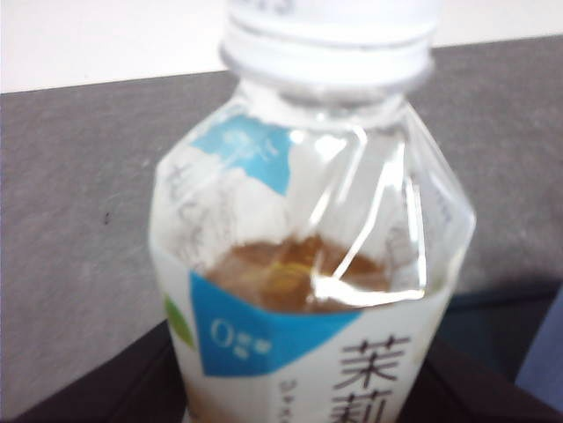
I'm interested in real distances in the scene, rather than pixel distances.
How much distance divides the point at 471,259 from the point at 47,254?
373mm

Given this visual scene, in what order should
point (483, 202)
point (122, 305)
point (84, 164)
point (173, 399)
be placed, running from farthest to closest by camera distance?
point (84, 164), point (483, 202), point (122, 305), point (173, 399)

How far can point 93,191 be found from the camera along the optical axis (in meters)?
0.42

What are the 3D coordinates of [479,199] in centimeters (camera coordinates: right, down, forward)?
(18.7, -1.2, 39.1)

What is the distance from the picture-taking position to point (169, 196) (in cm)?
31.2

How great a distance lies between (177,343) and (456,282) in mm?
295

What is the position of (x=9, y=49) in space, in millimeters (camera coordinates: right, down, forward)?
(-368, -214, 525)

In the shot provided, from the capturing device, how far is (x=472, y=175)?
41.6 cm

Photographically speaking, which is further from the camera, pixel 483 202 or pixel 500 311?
pixel 483 202

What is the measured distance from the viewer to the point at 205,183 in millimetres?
273

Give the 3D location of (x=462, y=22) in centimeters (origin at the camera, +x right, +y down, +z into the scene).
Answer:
(26.1, -28.4, 60.2)

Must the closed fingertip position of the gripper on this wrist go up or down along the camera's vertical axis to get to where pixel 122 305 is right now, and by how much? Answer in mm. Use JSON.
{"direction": "down", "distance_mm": 45}

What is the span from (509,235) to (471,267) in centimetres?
5.6

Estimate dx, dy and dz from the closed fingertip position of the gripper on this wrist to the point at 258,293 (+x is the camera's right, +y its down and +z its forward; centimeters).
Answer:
(-1.1, -0.3, 0.6)

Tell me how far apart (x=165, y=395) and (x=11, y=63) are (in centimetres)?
61.2

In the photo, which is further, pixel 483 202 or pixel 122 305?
pixel 483 202

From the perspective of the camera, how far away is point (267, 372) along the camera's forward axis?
2.43 inches

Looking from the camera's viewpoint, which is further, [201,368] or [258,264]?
[258,264]

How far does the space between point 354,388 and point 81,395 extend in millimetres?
50

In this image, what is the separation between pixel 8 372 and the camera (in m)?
0.28

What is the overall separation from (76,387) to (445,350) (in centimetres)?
7.5

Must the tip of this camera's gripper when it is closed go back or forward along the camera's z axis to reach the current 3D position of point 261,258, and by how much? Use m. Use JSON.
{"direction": "forward", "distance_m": 0.077}

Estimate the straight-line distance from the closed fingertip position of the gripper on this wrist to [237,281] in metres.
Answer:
0.03

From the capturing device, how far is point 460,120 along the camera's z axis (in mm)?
490

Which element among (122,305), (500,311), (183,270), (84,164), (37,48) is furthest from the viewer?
(37,48)

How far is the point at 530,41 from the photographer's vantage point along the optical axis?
63.4cm

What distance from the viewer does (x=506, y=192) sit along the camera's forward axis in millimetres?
397
